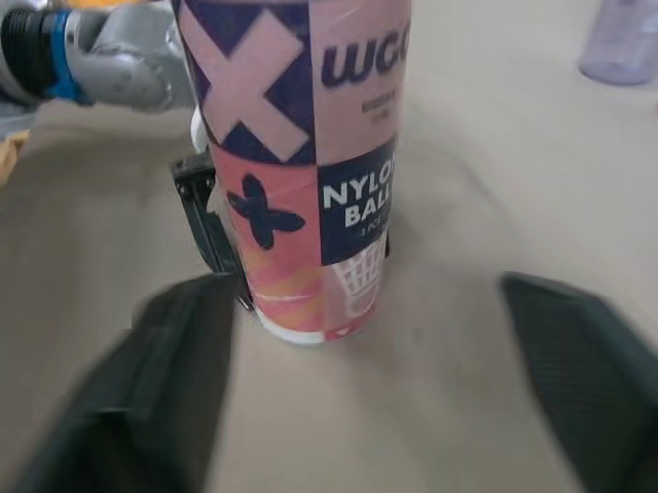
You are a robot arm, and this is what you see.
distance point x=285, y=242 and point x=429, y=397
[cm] approximately 8.1 cm
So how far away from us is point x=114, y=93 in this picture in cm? approximately 26.4 cm
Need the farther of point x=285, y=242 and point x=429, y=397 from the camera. point x=429, y=397
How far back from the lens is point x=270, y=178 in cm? approximately 11.3 cm
